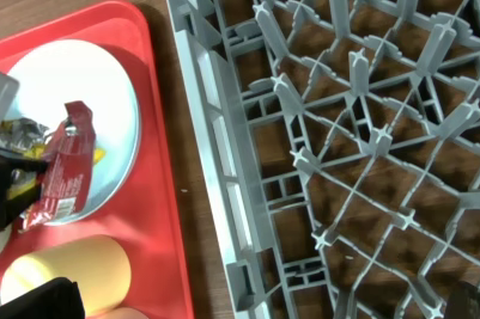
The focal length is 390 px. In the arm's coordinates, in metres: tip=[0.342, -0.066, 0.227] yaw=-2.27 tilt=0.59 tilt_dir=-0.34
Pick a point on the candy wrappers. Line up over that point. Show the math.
Candy wrappers: pixel (64, 170)
Where the gripper would land: (324, 235)
Error right in the picture: about -0.216 m
Error up in the picture: about 0.051 m
Picture right, in the arm's axes = (cos(yaw), sin(yaw)) = (cos(-2.27), sin(-2.27)) = (-0.644, -0.765)
Picture up, in the arm's axes = (-sin(yaw), cos(yaw)) = (0.765, -0.644)
Move = error right * picture right + error up * picture up = -0.216 * (-0.644, -0.765) + 0.051 * (0.765, -0.644) = (0.178, 0.132) m
Goal = tip + move = (0.342, -0.066) + (0.178, 0.132) = (0.520, 0.066) m
Distance to move = sqrt(0.178^2 + 0.132^2) = 0.222 m
Lined up already (within 0.02 m)? 0.222 >= 0.02, so no
